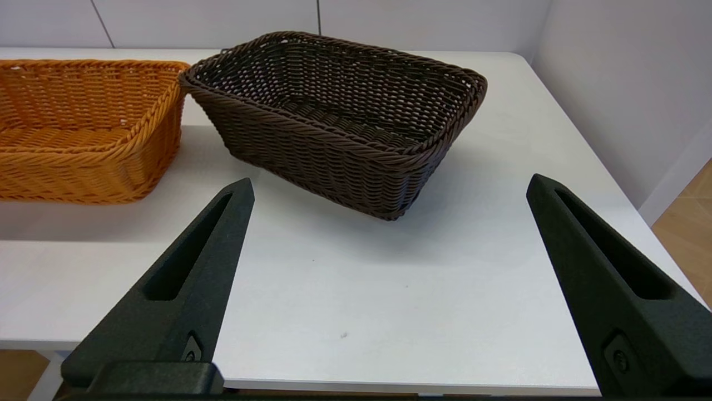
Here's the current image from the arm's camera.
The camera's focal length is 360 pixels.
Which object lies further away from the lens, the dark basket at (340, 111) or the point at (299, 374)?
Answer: dark basket at (340, 111)
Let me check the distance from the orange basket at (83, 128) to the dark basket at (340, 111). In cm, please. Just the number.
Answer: 34.7
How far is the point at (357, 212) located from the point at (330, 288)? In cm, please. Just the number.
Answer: 9.2
